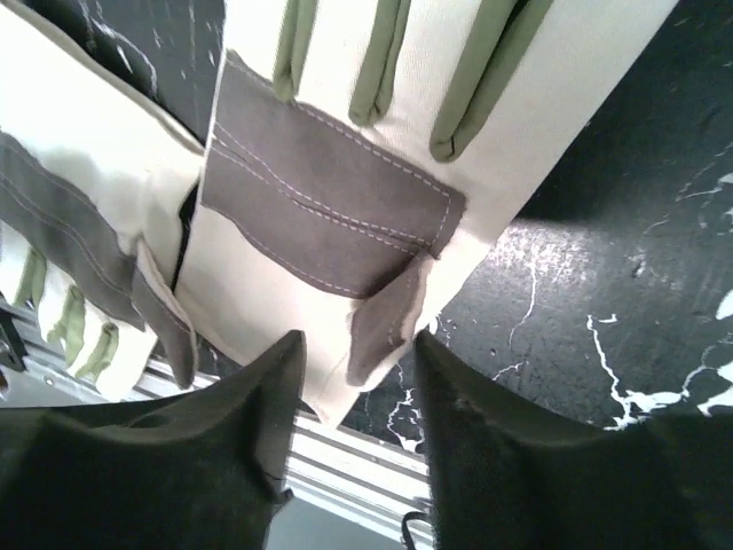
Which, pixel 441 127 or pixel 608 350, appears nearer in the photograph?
pixel 441 127

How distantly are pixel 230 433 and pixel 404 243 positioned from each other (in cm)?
12.8

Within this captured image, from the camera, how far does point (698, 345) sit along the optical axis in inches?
6.62

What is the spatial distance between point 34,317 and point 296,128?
1.106ft

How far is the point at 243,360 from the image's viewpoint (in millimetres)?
269

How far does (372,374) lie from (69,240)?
10.13 inches

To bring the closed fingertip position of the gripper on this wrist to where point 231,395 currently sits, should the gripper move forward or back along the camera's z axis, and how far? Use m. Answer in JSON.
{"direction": "back", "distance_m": 0.062}

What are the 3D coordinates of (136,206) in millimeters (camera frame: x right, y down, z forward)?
(-126, -40, 244)

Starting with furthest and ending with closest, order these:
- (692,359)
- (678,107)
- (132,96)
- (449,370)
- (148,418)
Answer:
(132,96) → (692,359) → (678,107) → (449,370) → (148,418)

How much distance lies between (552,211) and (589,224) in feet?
0.045

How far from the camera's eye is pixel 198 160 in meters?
0.214

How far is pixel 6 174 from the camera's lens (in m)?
0.289

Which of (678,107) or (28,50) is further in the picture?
(28,50)

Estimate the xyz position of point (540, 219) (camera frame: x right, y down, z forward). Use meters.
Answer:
(0.065, -0.023, 0.170)

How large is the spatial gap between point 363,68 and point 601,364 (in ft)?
0.499

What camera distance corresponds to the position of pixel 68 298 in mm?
325

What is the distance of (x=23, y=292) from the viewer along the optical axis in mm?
341

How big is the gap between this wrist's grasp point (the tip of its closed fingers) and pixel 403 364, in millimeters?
90

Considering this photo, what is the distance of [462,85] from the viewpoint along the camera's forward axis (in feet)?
0.482

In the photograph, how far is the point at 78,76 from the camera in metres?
0.208

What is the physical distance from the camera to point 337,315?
0.716 feet

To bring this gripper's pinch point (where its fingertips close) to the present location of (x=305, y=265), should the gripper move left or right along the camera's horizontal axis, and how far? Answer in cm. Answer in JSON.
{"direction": "left", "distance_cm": 2.6}

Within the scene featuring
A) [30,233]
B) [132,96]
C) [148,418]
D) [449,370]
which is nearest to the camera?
[148,418]

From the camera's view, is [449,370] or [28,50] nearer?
[449,370]

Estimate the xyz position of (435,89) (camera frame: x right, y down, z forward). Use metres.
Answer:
(0.023, -0.064, 0.151)

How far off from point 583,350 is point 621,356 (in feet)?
0.047

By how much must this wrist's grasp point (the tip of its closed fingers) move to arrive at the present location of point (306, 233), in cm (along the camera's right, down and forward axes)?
(-2.4, -4.0, 4.9)
